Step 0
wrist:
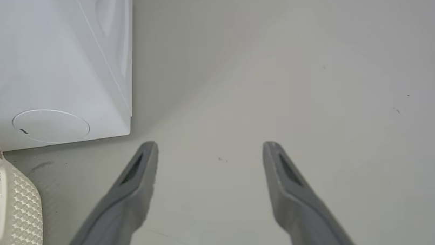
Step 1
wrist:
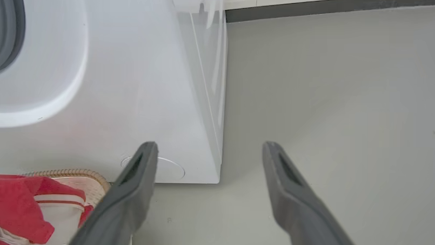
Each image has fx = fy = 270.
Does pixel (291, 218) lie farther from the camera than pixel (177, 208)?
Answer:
no
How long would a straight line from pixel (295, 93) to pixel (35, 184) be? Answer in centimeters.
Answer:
I'd say 56.7 centimeters.
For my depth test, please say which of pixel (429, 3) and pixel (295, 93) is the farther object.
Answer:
That's pixel (429, 3).
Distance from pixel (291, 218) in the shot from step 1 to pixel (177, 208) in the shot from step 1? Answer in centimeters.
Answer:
Best guess: 47.1 centimeters.
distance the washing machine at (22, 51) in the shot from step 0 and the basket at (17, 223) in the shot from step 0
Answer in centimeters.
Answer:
Looks like 22.7 centimeters.
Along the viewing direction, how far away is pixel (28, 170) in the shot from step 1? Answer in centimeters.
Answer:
Maybe 51.2 centimeters.
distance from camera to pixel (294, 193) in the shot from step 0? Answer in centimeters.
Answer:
I'd say 8.5 centimeters.
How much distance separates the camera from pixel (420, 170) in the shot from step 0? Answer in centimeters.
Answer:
About 49.2 centimeters.
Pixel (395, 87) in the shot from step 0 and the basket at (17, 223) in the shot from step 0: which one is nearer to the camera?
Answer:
The basket at (17, 223) in the shot from step 0.
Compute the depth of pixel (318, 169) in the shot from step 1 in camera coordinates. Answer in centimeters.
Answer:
Around 53.6 centimeters.
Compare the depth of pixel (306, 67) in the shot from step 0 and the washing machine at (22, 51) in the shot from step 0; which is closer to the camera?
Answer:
Pretty sure it's the washing machine at (22, 51) in the shot from step 0.
